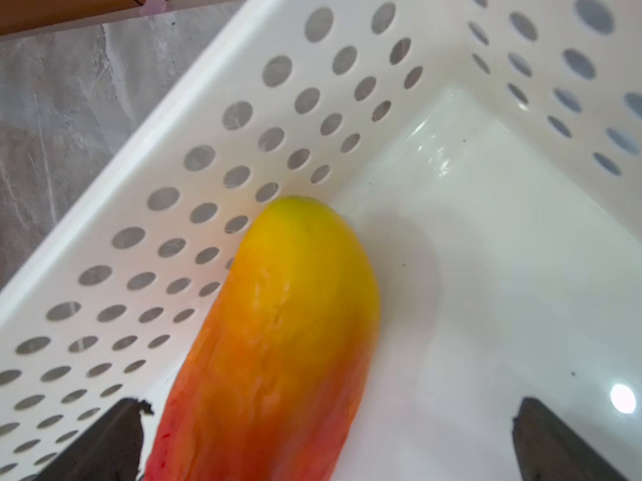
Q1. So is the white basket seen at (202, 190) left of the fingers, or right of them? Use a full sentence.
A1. Aligning the TCP with the white basket seen at (202, 190) requires a shift to the left.

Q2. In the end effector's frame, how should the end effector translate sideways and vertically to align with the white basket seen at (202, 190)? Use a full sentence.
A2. The in-plane displacement from the gripper axis to the white basket seen at (202, 190) amounts to 0.036 meters to the left and 0.039 meters up.

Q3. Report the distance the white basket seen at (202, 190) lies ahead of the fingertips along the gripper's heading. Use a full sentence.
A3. The along-axis distance from the fingertips to the white basket seen at (202, 190) works out to 0.036 meters.

